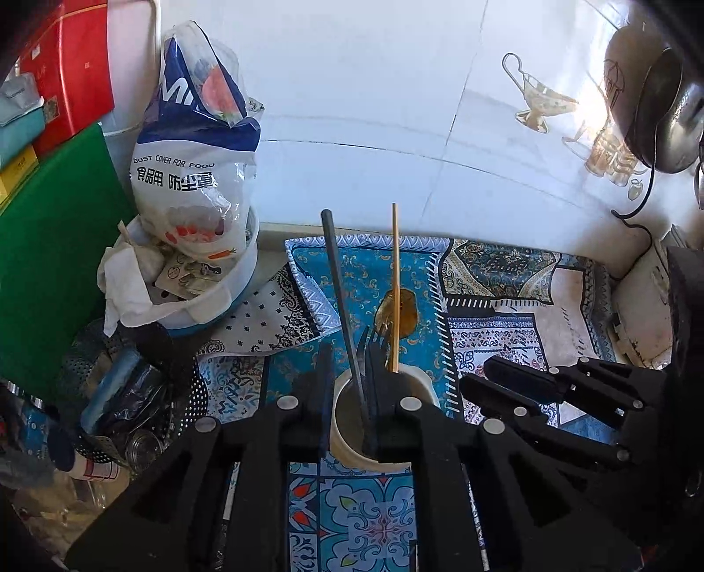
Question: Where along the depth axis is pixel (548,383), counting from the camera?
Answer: Approx. 4.5 in.

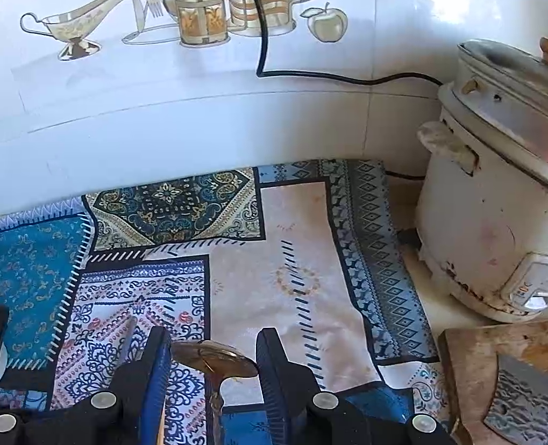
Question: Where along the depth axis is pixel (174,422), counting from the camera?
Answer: Approx. 9.8 in.

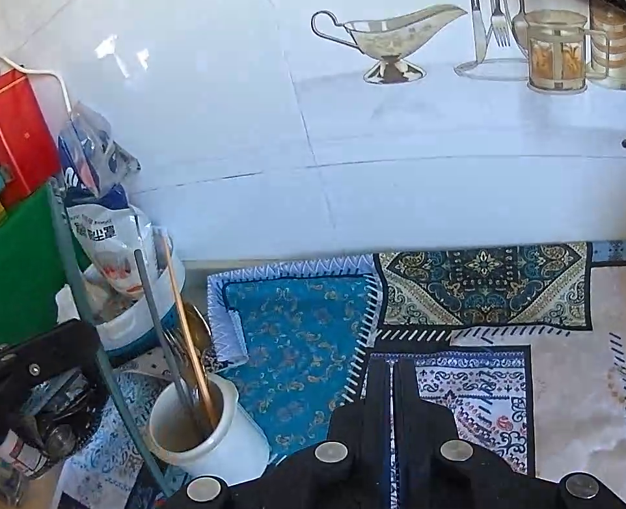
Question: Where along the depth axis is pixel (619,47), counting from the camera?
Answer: Approx. 9.0 in.

